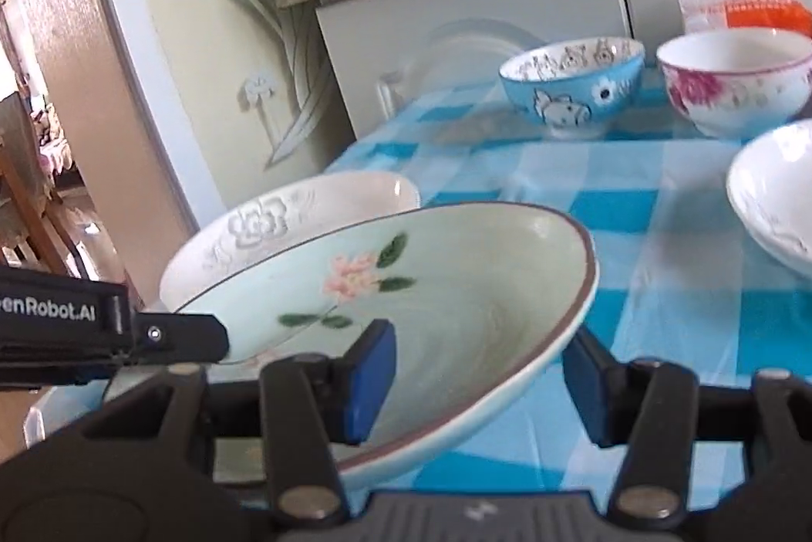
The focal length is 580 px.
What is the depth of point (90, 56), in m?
0.55
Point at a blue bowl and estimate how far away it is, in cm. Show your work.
Pixel: (571, 87)
Edge pixels: (509, 98), (639, 80)
Size in pixels = √((639 - 509)² + (98 - 80)²) = 131 px
Actual size ≈ 10.2 cm
Distance = focal length · actual size / size in pixels = 580 · 10.2 / 131 = 45.2 cm
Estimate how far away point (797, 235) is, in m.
0.27
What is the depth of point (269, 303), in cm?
21.0
